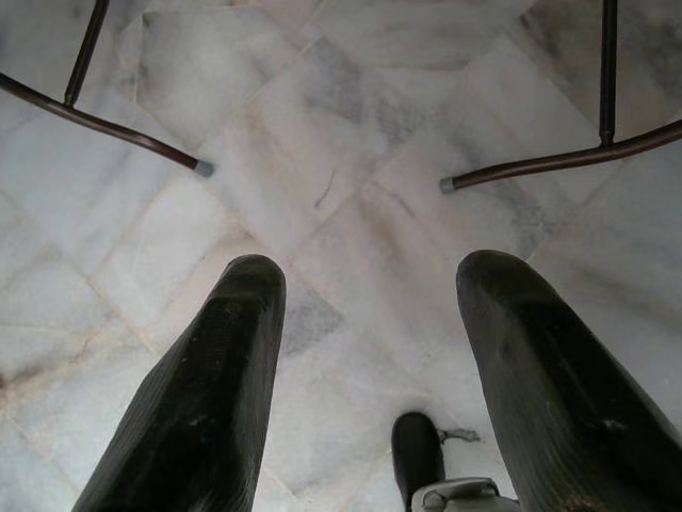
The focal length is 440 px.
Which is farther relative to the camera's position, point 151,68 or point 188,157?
point 151,68

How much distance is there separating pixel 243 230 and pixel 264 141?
0.17 meters

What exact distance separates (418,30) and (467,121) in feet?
0.72

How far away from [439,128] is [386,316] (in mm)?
346

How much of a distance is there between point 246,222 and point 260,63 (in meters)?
0.33

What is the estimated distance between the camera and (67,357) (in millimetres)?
728

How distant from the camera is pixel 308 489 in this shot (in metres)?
0.65

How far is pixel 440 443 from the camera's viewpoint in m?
0.64

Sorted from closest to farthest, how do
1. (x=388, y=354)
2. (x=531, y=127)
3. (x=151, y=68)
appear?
(x=388, y=354), (x=531, y=127), (x=151, y=68)

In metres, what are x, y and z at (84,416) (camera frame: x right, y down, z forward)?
(-0.424, 0.253, 0.703)

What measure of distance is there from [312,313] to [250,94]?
1.420 ft

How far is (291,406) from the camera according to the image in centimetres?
67.4

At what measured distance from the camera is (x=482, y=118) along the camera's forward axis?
77.0cm

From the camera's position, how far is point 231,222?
75.5cm

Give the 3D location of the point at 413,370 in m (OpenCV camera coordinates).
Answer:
(0.104, 0.170, 0.670)

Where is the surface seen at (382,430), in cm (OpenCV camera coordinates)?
(5.4, 25.6, 65.5)

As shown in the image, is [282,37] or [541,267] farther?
[282,37]

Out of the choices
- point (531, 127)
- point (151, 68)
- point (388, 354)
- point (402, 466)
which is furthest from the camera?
point (151, 68)

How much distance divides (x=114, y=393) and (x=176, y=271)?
218mm

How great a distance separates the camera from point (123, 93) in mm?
848

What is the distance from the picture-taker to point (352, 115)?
788mm

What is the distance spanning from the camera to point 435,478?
1.865 feet

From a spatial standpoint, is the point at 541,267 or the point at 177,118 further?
the point at 177,118
